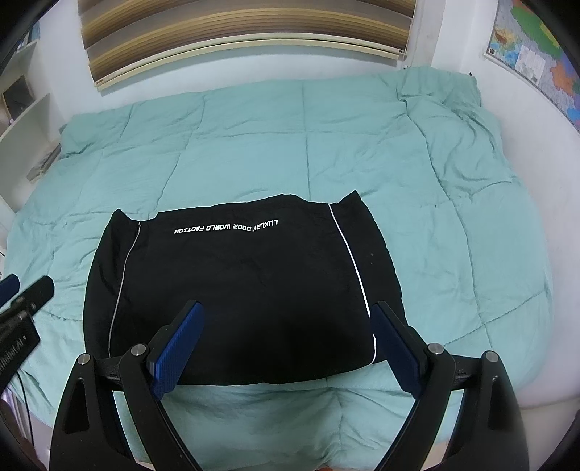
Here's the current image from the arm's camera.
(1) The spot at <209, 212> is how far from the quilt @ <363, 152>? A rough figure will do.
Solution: 419 mm
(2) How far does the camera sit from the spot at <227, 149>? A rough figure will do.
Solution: 566 mm
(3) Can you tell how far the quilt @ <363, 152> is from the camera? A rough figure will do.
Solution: 550 mm
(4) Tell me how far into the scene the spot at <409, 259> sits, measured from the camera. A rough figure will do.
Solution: 414 mm
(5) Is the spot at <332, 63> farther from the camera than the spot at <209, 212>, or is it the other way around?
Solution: the spot at <332, 63>
